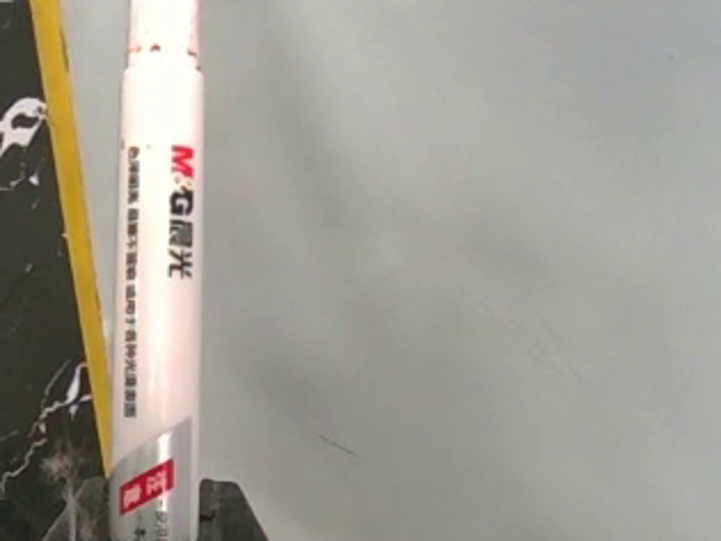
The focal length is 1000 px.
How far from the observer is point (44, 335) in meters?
0.350

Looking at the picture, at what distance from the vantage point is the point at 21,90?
0.368 meters

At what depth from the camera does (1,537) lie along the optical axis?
0.341 m

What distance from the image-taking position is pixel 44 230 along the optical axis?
14.05 inches

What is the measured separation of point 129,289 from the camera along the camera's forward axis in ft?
0.357

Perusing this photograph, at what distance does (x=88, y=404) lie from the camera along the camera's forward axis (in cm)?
34.4
